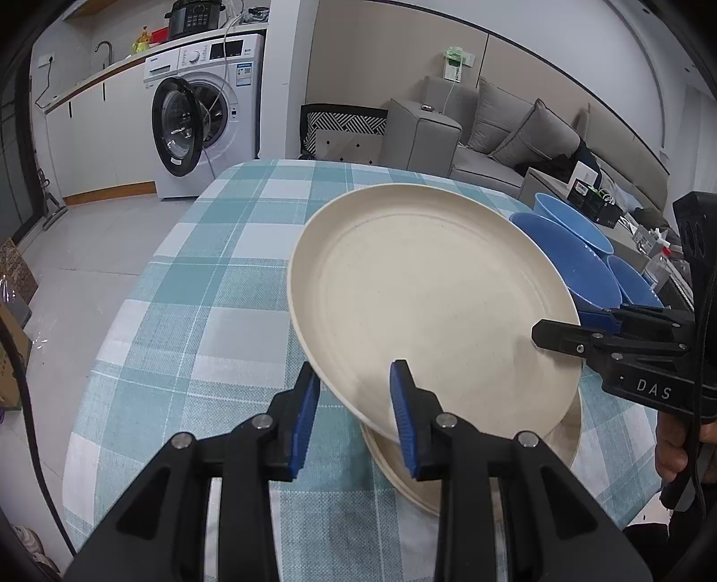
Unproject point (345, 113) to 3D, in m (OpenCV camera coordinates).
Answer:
(-0.070, -1.141, 1.430)

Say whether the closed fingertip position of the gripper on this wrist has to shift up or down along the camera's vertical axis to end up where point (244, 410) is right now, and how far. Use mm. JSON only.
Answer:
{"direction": "down", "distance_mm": 47}

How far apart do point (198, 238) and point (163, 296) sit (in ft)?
0.33

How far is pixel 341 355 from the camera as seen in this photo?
0.14m

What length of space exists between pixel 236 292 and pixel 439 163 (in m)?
0.99

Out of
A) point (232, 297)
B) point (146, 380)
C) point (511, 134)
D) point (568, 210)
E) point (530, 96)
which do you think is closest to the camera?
point (146, 380)

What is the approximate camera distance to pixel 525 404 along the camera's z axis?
13.2 cm

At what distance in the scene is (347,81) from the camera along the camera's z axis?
1289 mm

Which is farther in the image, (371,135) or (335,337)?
(371,135)

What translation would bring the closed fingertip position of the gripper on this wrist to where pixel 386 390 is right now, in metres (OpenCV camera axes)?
(0.015, 0.012, 0.003)

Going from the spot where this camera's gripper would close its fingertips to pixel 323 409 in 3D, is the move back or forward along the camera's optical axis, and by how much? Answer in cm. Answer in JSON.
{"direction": "forward", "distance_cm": 5.6}

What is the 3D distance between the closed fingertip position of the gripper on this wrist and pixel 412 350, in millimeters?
35

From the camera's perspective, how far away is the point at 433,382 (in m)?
0.14

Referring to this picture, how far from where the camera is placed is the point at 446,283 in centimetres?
17.6

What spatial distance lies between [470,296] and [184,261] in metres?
0.29

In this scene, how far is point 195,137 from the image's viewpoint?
0.79 m

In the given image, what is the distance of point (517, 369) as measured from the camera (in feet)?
0.48

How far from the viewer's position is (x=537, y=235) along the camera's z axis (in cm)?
30.1

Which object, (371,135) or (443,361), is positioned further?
(371,135)

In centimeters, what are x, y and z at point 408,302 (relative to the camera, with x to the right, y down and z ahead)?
(3.0, 0.3, 16.3)

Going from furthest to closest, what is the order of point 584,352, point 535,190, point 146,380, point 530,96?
point 530,96, point 535,190, point 146,380, point 584,352

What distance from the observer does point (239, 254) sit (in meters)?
0.29

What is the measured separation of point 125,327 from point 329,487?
234 mm

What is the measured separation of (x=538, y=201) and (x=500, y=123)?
4.197 ft

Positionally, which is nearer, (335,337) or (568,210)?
(335,337)

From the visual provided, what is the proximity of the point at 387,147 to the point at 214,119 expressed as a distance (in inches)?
36.72

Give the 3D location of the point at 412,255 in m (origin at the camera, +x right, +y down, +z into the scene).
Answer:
(0.037, -0.029, 0.182)
